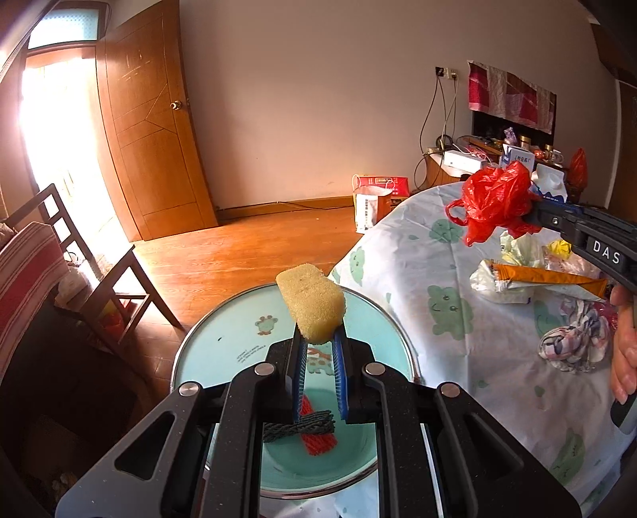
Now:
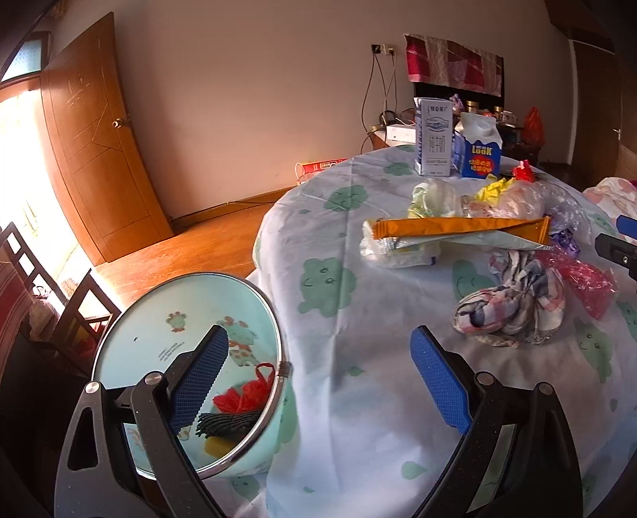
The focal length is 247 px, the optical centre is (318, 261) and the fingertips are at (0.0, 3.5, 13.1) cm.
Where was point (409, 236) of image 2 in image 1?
[521, 281]
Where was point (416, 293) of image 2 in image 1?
[512, 325]
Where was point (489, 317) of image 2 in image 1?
[565, 348]
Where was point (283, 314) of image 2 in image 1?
[415, 334]
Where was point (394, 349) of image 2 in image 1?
[505, 368]
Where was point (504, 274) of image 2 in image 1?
[571, 317]
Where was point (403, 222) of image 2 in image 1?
[517, 268]
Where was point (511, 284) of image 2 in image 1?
[577, 325]
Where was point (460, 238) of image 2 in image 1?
[549, 286]
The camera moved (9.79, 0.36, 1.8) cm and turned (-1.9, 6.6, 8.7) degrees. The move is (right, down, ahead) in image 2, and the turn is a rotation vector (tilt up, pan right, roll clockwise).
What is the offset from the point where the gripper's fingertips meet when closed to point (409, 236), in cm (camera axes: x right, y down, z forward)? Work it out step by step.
Same point in image 1: (521, 281)
Lens distortion: too large to triangulate
Depth ≈ 16.9 cm
Right of the camera ≈ 6.5 cm
Down from the camera ≈ -1.8 cm
Offset = (right, down, depth) − fingertips = (6.5, -1.8, 16.9) − (0.0, 3.5, 13.1) = (6.5, -5.3, 3.8) cm
Between the fingers? no
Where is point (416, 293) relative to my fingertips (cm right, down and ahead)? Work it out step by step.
Same point in image 1: (512, 325)
Lens distortion: too large to triangulate
Depth ≈ 18.2 cm
Right of the camera ≈ 7.7 cm
Down from the camera ≈ 2.5 cm
Offset = (right, down, depth) − fingertips = (7.7, 2.5, 18.2) − (0.0, 3.5, 13.1) = (7.7, -1.0, 5.1) cm
Between the fingers? no
